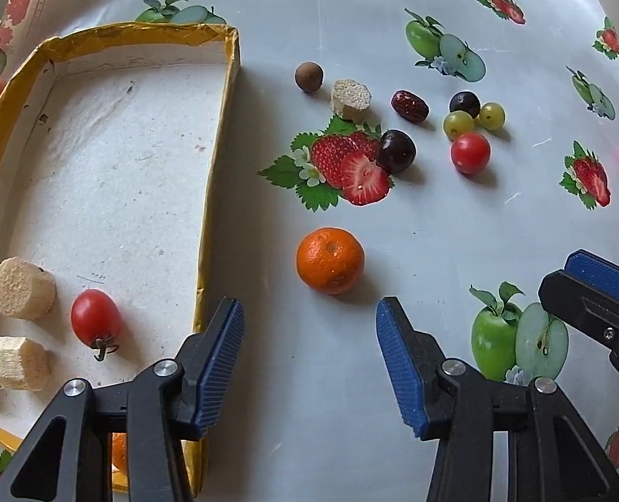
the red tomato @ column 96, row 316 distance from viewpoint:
14cm
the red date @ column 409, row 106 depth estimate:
21cm
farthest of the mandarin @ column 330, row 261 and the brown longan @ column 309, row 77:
The brown longan
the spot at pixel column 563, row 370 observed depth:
17cm
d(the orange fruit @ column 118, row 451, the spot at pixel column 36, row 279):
11cm
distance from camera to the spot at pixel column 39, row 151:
18cm
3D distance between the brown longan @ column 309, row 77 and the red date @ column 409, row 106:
8cm
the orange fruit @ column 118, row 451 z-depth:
12cm
